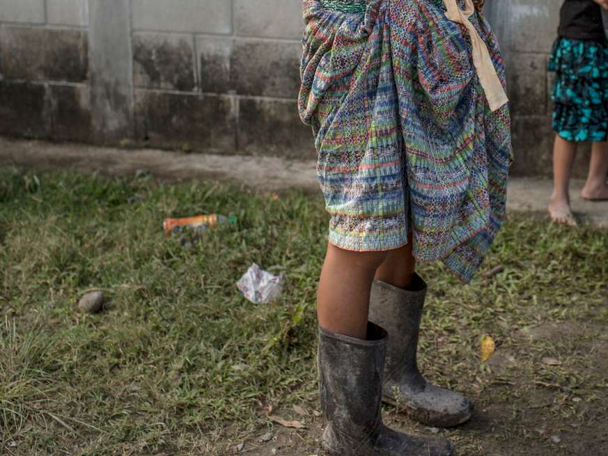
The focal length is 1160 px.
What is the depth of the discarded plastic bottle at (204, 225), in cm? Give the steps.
Endpoints: (163, 226), (236, 219)
True span ≈ 28.5 cm
Span in pixels = √((236 - 163)² + (226 - 219)²) = 73 px
Distance from the camera = focal length × true span / span in pixels = 1160 × 28.5 / 73 = 452.9 cm
